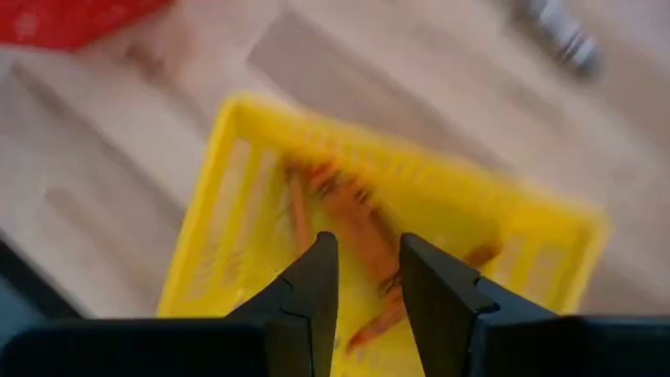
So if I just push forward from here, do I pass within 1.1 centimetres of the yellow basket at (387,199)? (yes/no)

No.

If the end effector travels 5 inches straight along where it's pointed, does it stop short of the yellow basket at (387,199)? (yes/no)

No.

